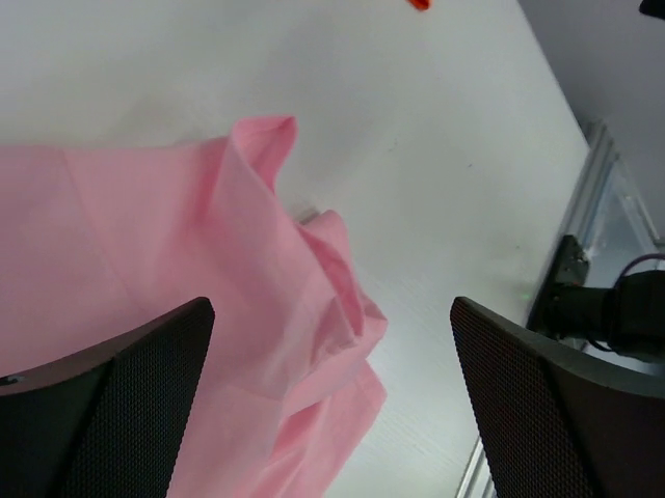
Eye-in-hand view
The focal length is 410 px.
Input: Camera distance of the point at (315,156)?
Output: 29.9 cm
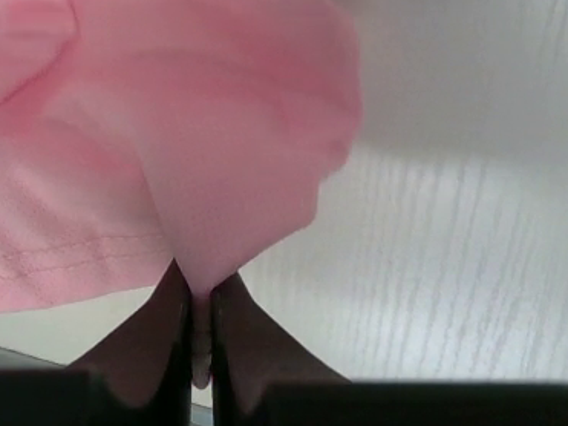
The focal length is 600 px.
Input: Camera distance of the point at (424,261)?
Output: 20.6 cm
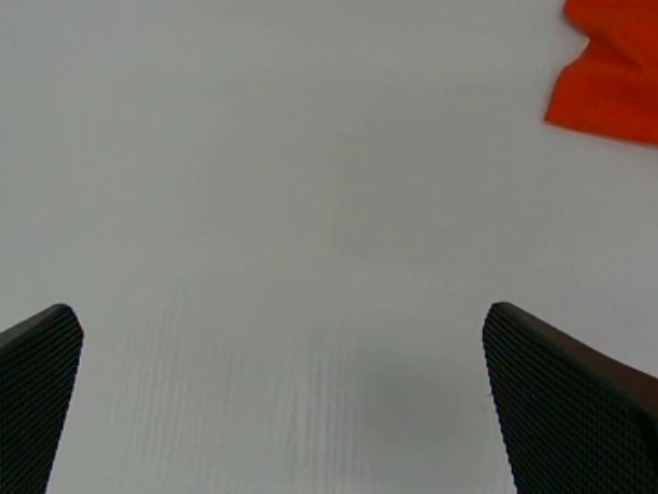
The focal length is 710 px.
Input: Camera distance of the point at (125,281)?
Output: 41.1 cm
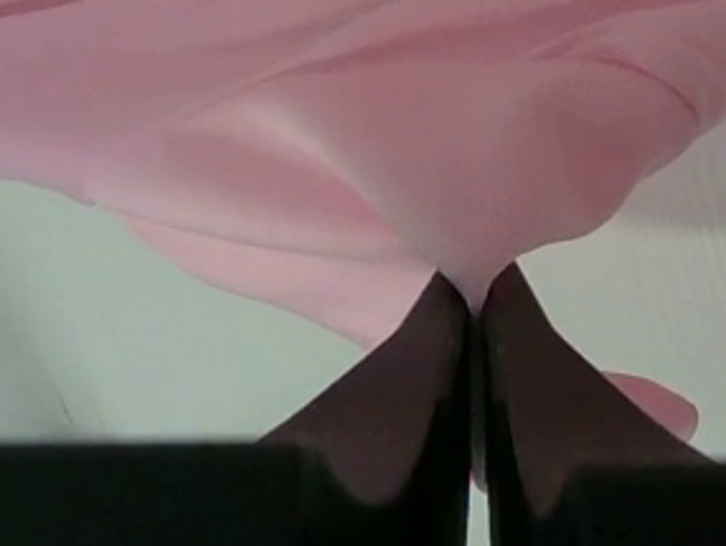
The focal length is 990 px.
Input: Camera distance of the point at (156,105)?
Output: 34.8 cm
